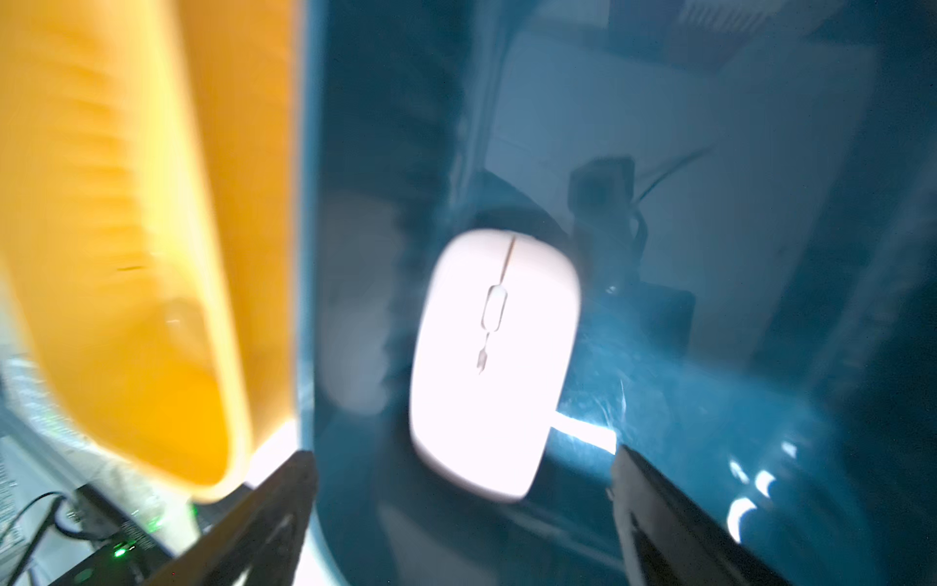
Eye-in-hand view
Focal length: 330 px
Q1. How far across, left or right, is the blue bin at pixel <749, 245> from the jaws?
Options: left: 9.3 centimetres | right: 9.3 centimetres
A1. right: 9.3 centimetres

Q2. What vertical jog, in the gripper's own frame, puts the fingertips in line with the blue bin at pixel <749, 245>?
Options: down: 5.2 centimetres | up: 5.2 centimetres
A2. up: 5.2 centimetres

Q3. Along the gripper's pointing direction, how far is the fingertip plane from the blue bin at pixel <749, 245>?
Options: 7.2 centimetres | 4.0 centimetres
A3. 4.0 centimetres

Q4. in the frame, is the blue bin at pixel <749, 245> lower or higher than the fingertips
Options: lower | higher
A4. higher

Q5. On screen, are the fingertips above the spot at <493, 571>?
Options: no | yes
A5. yes

